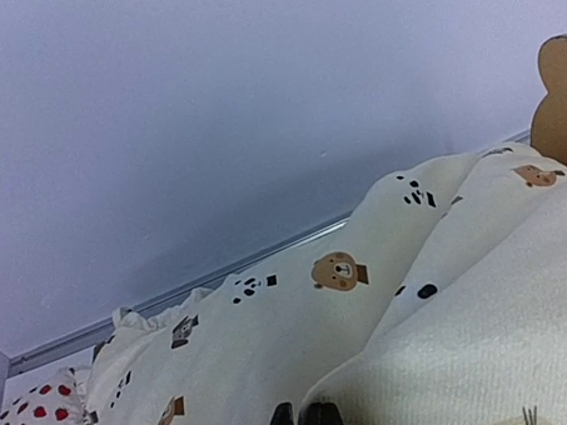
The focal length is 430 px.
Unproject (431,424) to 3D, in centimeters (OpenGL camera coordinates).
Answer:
(3.7, -5.5, -9.6)

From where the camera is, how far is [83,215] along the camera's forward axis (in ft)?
1.63

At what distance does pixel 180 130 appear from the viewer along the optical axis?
1.529 feet

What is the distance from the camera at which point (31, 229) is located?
48.8 cm

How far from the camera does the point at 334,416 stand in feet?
0.28

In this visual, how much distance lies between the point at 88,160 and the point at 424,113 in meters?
0.42

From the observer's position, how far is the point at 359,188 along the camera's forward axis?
58.0 centimetres

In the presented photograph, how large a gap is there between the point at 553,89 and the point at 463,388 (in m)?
0.30

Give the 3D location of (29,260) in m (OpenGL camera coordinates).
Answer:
(-0.349, -0.067, -0.514)

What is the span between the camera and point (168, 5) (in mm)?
380

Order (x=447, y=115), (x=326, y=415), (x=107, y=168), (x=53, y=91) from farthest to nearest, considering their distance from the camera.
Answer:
1. (x=447, y=115)
2. (x=107, y=168)
3. (x=53, y=91)
4. (x=326, y=415)

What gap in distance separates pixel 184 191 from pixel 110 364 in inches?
9.06

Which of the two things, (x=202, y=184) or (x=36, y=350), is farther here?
(x=36, y=350)

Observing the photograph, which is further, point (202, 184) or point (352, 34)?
point (202, 184)

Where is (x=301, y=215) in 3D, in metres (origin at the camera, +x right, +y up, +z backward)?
(0.024, -0.004, -0.582)

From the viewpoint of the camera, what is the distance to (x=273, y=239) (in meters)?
0.59

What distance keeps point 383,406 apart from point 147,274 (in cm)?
52.8

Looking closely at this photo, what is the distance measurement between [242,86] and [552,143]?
0.32 meters

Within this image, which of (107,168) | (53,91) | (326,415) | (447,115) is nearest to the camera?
(326,415)

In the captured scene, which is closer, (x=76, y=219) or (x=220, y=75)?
(x=220, y=75)

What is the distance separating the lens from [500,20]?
46.7cm

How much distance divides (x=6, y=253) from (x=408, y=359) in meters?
0.57

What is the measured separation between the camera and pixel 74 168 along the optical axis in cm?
45.7
